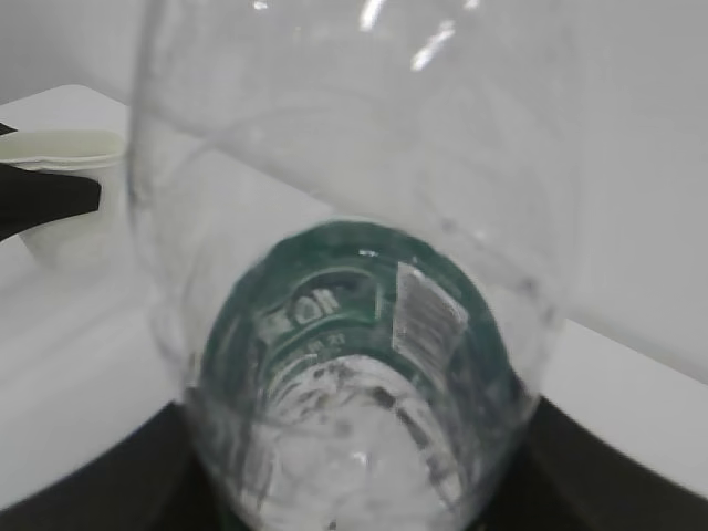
Can you tell how far the point at (622, 441) is from the camera? Answer in a sentence. Answer: It's roughly 0.416 meters from the lens.
Is the point at (512, 17) less than 0.2 meters from the camera? Answer: no
What is the depth value of the point at (42, 285)? Tell me briefly. Answer: Somewhere near 0.496 meters.
What is the direct line distance between the point at (42, 285) and the point at (622, 441)? Tell me briefly. Answer: Approximately 0.506 meters.
What's the depth to the point at (639, 178)? Tell me briefly. Answer: Approximately 0.424 meters.
How far away from the viewer does the point at (670, 24) sit? Tell me briefly. Answer: About 0.358 meters from the camera.
How far away from the viewer does the point at (160, 500) sit? Answer in a sentence. Answer: The point at (160, 500) sits about 0.065 meters away.
